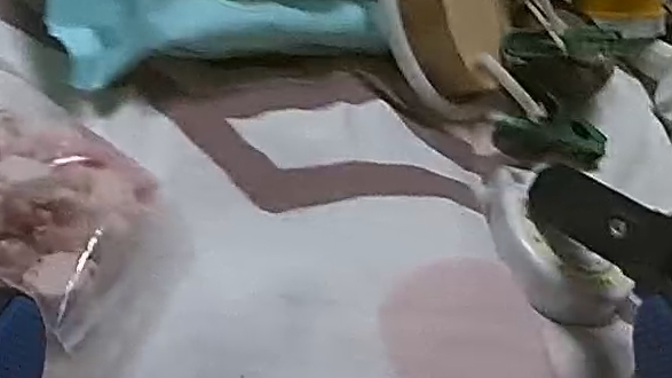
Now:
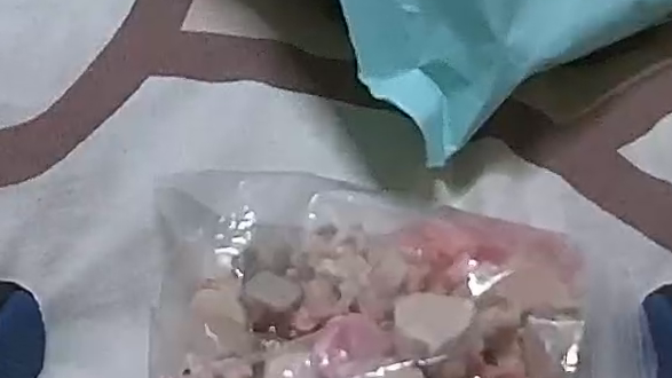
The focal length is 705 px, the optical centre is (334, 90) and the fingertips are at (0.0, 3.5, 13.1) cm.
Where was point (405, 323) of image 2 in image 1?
[4, 165]
